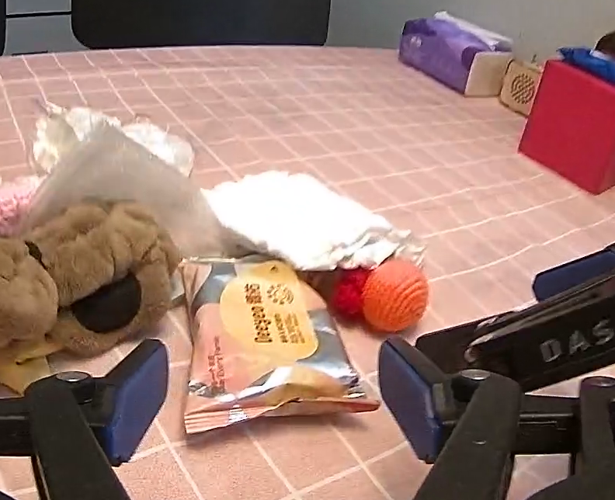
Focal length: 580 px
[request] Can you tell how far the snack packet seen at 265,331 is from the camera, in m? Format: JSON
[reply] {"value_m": 0.290}
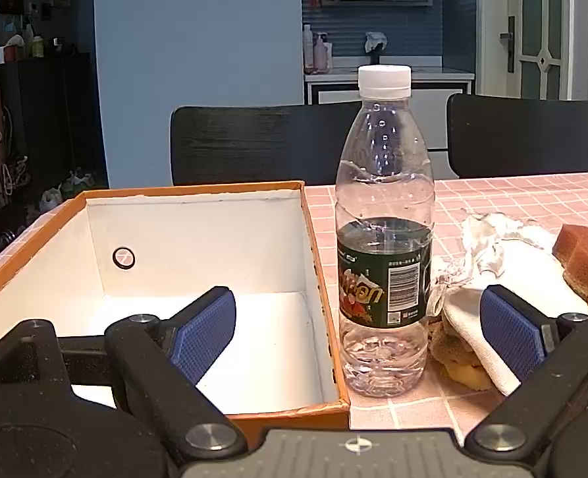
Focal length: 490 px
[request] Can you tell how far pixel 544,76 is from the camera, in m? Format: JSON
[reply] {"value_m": 1.634}
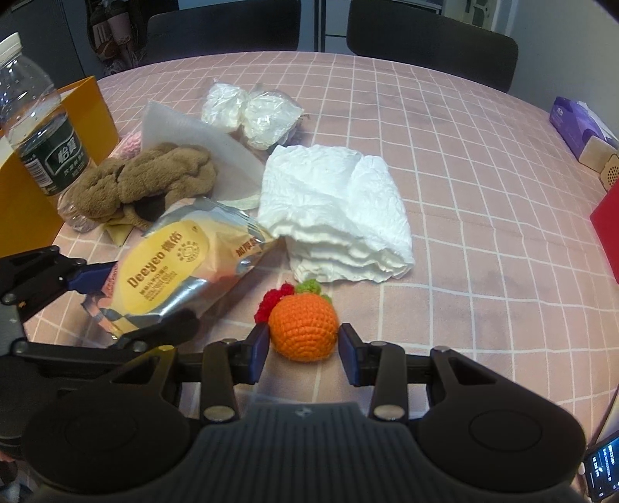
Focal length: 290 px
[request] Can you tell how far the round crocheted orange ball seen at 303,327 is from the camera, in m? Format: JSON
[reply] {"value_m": 0.137}
